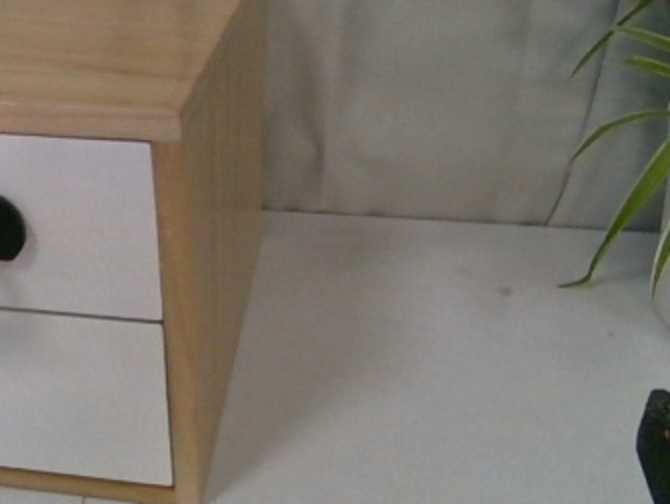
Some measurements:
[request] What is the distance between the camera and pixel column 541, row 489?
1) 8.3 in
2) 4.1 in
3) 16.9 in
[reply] 3
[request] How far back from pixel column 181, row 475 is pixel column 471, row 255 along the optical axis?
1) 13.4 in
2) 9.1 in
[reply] 2
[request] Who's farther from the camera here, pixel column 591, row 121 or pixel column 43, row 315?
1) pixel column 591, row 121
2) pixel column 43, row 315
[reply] 1
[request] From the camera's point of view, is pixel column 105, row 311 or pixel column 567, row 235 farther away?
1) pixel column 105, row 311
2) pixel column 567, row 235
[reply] 2
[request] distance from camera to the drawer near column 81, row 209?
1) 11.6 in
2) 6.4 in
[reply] 1
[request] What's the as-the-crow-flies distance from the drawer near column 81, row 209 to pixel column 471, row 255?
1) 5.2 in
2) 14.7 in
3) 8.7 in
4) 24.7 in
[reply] 2
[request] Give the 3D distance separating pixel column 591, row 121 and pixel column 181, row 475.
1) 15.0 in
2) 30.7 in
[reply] 1
